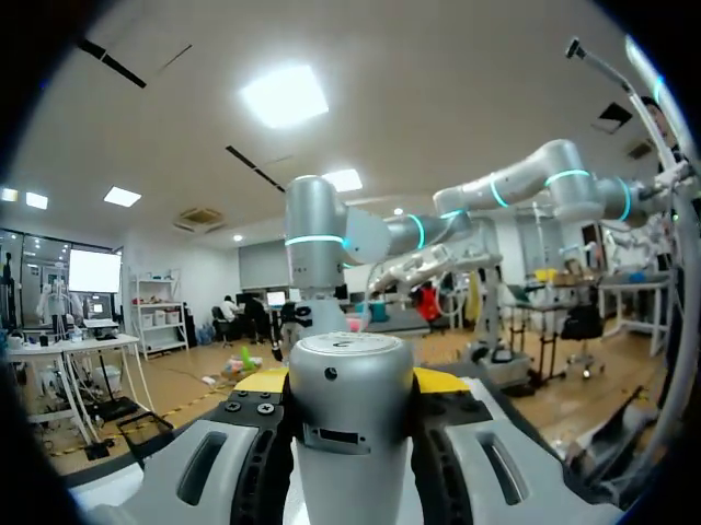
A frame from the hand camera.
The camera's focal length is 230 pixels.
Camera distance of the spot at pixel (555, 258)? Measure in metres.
Approx. 3.363 m.
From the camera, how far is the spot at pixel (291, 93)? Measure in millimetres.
Approx. 1394 mm.
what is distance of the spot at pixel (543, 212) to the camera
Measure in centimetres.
Approx. 346.4 cm.
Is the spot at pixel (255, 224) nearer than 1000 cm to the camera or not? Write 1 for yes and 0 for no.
1
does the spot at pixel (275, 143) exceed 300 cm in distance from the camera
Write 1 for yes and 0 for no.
0
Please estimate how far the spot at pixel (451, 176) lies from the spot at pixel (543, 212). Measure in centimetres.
Approx. 234.6 cm.
